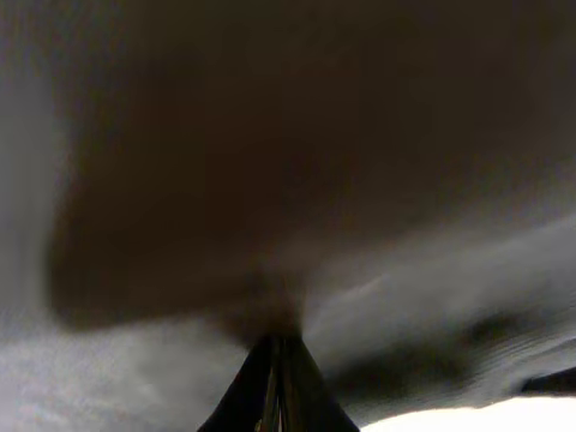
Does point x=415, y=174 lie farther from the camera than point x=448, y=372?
no
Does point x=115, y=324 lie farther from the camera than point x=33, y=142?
yes
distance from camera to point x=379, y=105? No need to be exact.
59 mm
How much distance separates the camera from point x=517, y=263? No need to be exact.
76 mm
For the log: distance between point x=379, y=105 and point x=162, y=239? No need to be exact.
49 mm
